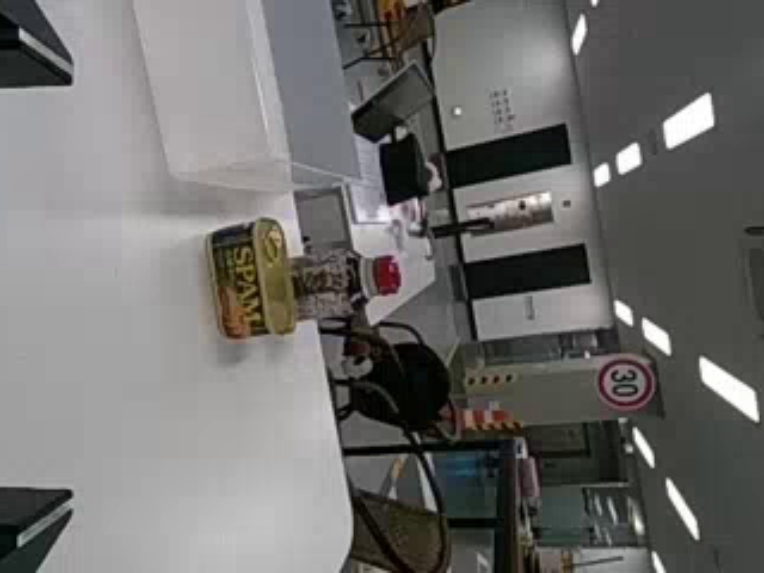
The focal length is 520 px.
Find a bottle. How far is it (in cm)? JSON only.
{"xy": [342, 280], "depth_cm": 48.9}
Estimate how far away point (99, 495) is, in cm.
30.0
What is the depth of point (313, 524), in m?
0.567
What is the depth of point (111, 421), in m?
0.317
